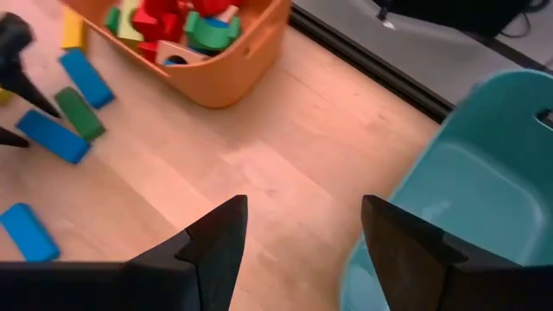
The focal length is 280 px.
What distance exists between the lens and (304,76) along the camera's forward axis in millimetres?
370

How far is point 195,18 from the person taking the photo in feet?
1.055

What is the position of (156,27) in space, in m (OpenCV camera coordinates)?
(-0.144, -0.153, 0.329)

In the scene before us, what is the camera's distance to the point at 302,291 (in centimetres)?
29.4

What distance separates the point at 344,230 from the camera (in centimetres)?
31.2

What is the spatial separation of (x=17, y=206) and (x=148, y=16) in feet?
0.852

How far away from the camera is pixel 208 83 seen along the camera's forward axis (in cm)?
27.7

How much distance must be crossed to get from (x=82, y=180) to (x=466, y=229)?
447 mm

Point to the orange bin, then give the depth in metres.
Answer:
(233, 73), 0.281 metres

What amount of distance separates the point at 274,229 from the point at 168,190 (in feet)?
0.431

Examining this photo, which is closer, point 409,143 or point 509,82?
point 509,82

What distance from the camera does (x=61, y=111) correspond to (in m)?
0.358

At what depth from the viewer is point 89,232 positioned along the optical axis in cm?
31.4

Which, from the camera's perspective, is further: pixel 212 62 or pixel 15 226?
pixel 15 226

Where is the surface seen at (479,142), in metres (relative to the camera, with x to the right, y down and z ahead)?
(0.231, -0.017, 0.319)

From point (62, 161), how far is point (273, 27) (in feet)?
0.980

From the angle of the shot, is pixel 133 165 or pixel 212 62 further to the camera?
pixel 133 165

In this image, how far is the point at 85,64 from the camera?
36.4 cm
